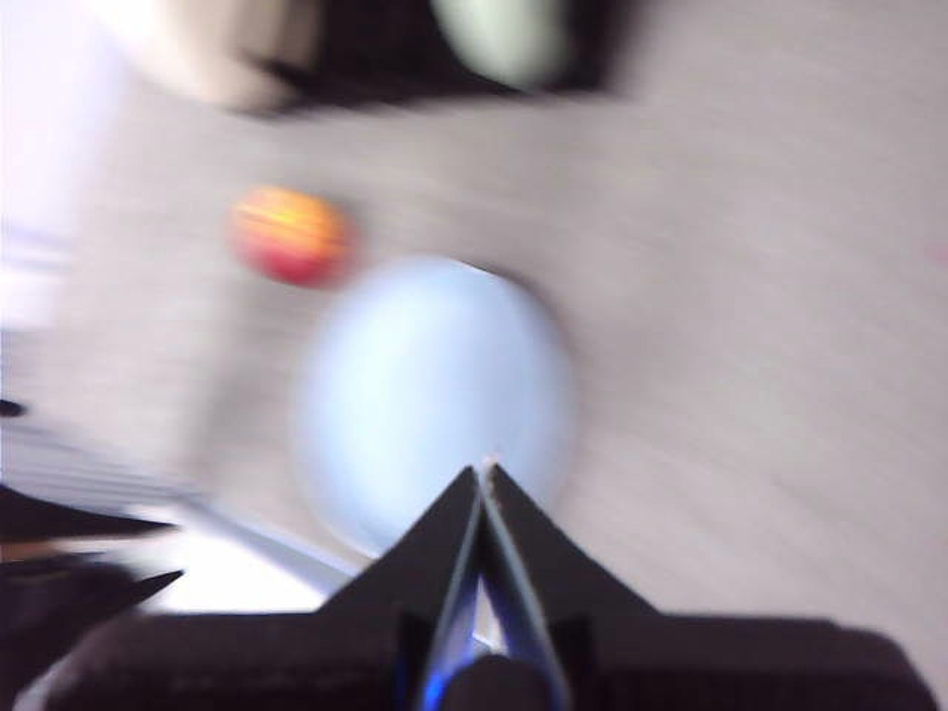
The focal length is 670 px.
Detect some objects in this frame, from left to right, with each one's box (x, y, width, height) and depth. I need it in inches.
- red and yellow apple: [233, 187, 117, 99], 19.6 in
- light blue plate: [296, 258, 277, 296], 19.0 in

